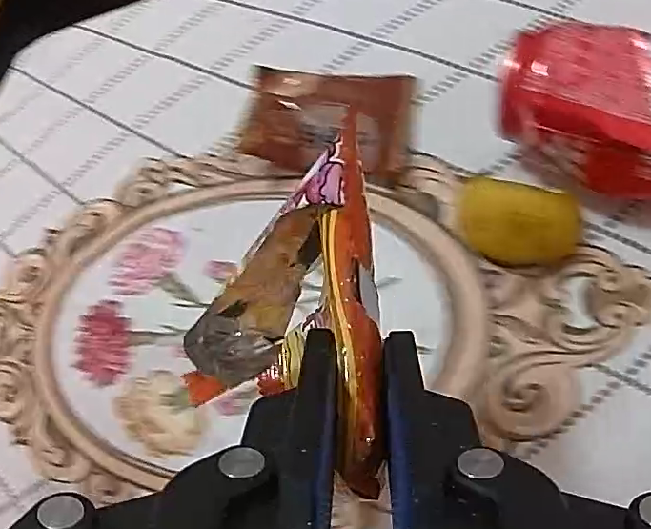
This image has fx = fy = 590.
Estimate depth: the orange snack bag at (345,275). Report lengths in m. about 0.122 metres
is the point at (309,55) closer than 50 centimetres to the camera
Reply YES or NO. YES
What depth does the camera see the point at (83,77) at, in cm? about 38.9 centimetres
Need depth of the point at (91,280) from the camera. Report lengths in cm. about 31.6 centimetres
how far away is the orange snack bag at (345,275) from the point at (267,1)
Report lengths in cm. about 29.4 centimetres
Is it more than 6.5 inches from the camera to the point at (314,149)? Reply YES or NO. YES
